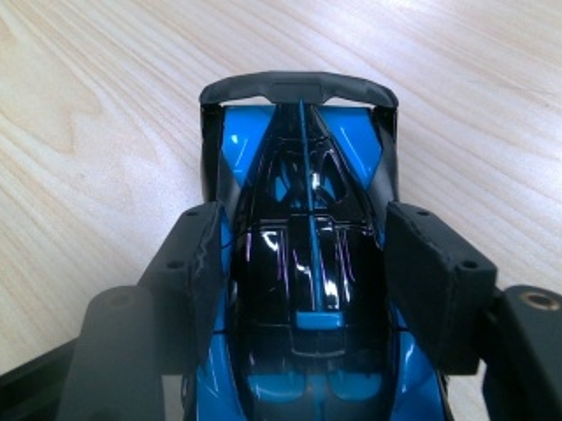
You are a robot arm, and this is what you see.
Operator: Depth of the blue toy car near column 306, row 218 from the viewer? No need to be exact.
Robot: Somewhere near 9cm.
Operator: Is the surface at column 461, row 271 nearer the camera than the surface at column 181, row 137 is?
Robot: Yes
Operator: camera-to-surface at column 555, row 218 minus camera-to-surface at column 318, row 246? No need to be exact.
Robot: By about 6cm.
